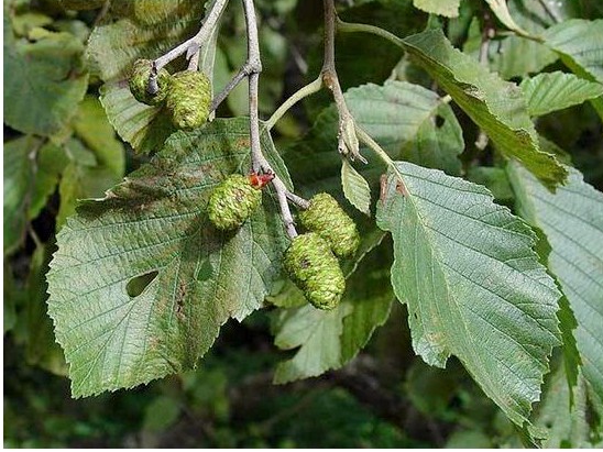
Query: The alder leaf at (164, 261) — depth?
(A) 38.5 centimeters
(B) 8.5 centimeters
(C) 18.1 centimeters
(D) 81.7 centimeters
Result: (A) 38.5 centimeters
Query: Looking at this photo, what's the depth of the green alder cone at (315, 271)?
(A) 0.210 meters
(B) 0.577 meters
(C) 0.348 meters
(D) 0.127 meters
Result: (C) 0.348 meters
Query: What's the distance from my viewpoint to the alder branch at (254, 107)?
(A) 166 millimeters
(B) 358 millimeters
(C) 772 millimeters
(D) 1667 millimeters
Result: (B) 358 millimeters
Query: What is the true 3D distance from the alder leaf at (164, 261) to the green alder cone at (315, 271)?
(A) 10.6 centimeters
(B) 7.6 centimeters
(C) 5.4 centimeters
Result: (C) 5.4 centimeters
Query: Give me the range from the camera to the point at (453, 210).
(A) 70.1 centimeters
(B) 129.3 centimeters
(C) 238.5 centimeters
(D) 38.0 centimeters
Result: (D) 38.0 centimeters
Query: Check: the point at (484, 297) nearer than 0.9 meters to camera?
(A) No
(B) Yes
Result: (B) Yes
